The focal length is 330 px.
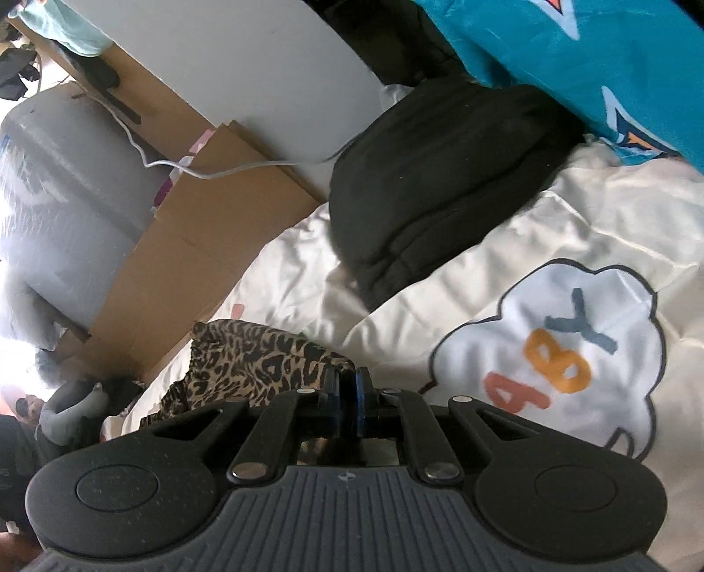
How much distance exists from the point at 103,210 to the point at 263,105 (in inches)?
17.88

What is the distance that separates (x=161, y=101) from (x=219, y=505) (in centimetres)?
88.5

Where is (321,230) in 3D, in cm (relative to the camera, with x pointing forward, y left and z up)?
(41.8, 3.7, 8.9)

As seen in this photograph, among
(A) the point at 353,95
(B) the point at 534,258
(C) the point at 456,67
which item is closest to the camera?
(B) the point at 534,258

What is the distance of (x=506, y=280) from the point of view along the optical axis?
0.659 feet

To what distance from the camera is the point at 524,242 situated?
0.669ft

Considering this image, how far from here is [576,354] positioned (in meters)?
0.147

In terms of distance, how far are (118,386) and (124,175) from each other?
1.966 ft

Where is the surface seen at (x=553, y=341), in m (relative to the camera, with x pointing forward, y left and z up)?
(0.159, -0.117, -0.025)

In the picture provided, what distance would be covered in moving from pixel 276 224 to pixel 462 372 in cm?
43.5

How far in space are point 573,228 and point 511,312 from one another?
7.8 cm

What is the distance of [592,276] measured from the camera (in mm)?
157

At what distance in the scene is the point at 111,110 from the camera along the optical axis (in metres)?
0.559

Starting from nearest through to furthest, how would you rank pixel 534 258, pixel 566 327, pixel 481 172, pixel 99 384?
1. pixel 566 327
2. pixel 534 258
3. pixel 481 172
4. pixel 99 384

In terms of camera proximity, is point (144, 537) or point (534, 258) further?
point (534, 258)

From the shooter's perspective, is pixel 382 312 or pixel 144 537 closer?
pixel 144 537

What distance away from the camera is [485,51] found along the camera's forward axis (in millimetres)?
228

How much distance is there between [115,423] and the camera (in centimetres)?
62.1

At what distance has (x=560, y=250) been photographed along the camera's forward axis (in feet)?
0.595

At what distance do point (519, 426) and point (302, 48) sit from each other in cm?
50.5

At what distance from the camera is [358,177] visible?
34.9 cm

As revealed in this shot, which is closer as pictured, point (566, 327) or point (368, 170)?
point (566, 327)

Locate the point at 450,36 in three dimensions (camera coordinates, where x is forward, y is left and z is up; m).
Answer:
(0.229, -0.099, 0.256)
